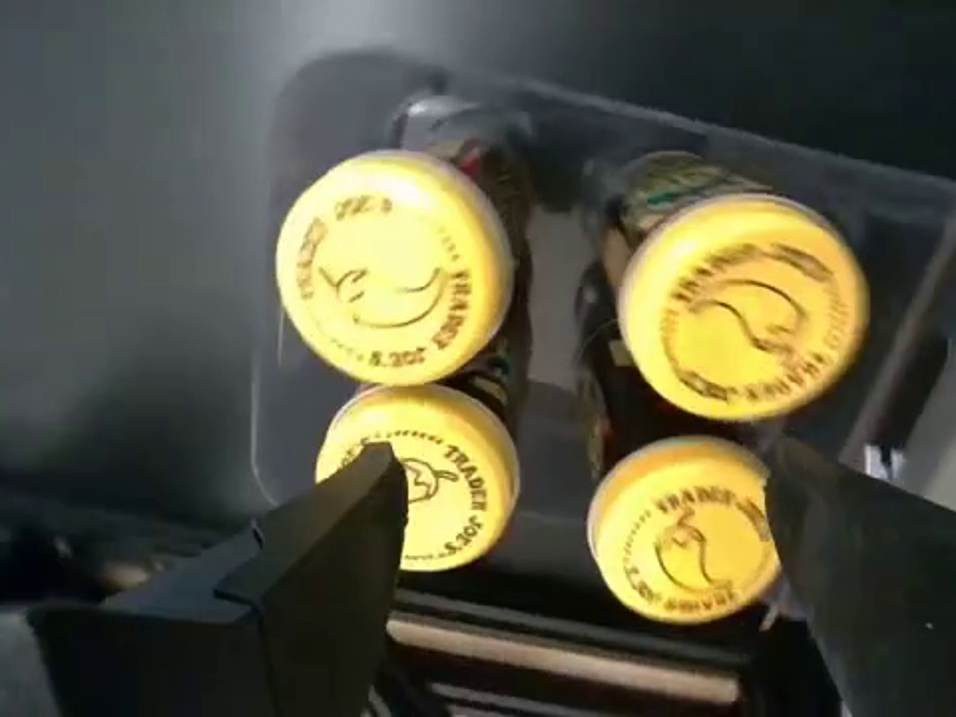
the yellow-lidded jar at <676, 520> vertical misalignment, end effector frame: 3.4 cm down
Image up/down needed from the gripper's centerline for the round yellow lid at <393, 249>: up
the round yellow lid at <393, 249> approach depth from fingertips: 3.6 cm
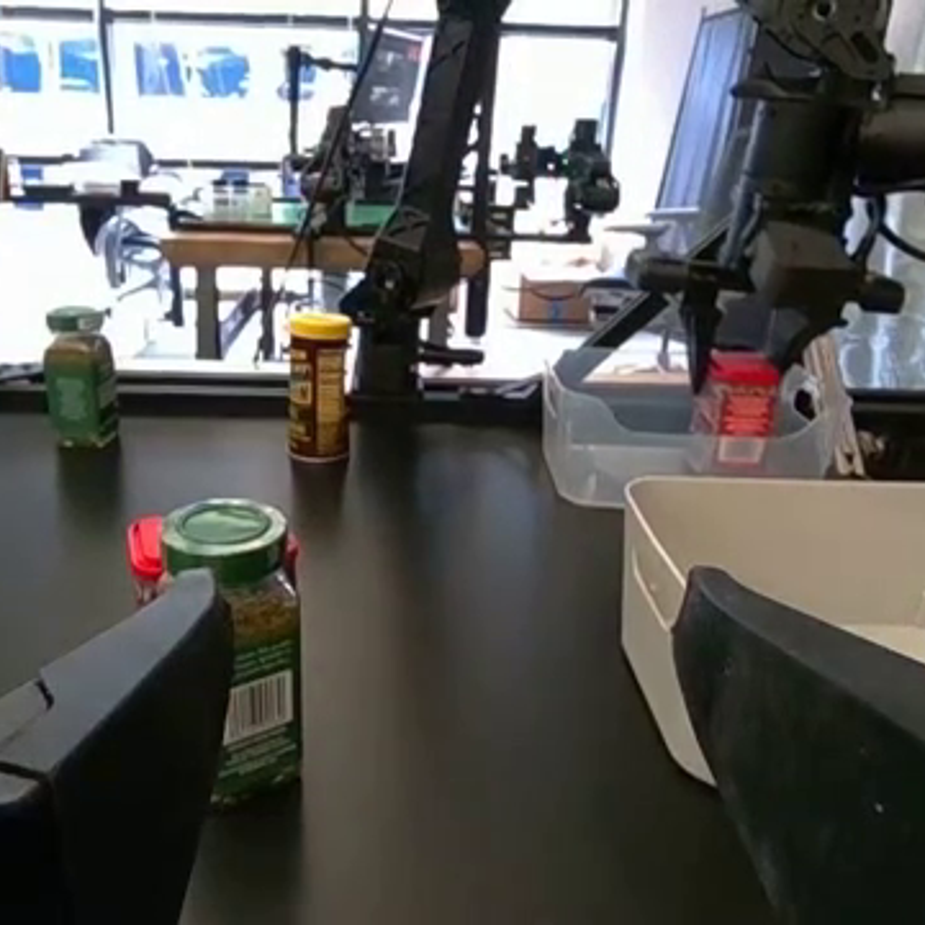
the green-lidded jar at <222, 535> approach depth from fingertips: 18.7 cm
